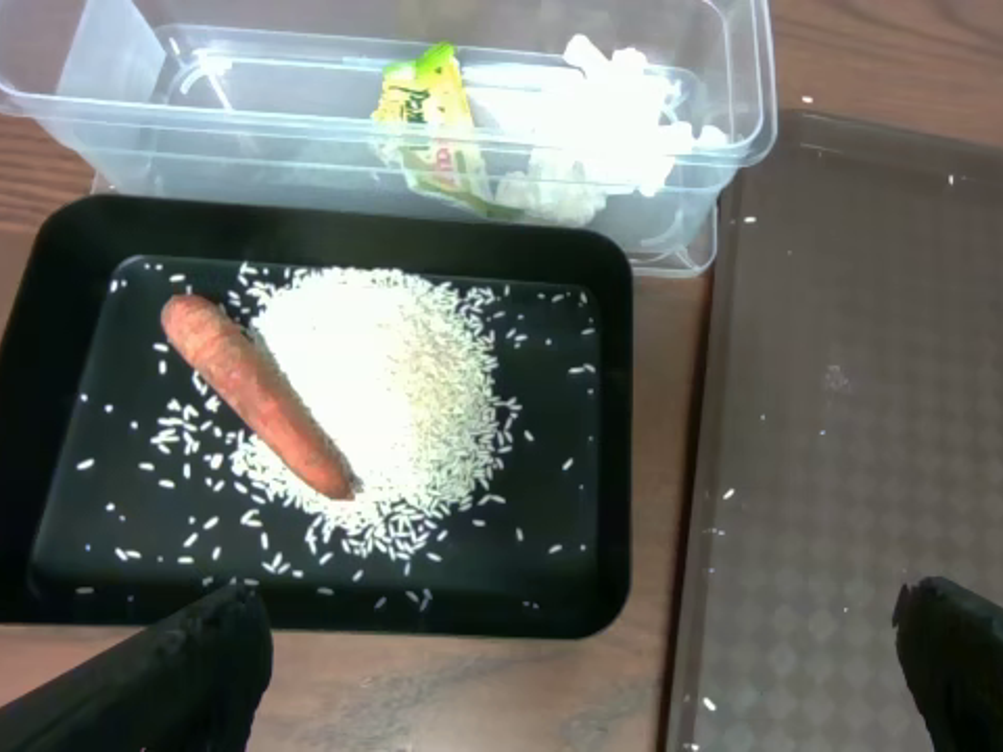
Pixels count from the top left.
Suppose a robot must pull the carrot, not push it, so it ends up further off-centre in the image. Which side of the carrot should the gripper hold, right or left? Left.
If a pan meant to centre the black tray near column 28, row 535 went the right way but far too far, which edge of the view would the black tray near column 28, row 535 drift toward, left or right? Right.
If a gripper can open just wide enough to grasp the black tray near column 28, row 535, can it open wide enough to grasp the carrot? Yes.
Suppose a sheet of paper hides the photo's left half. Would most of the black tray near column 28, row 535 be hidden? Yes.
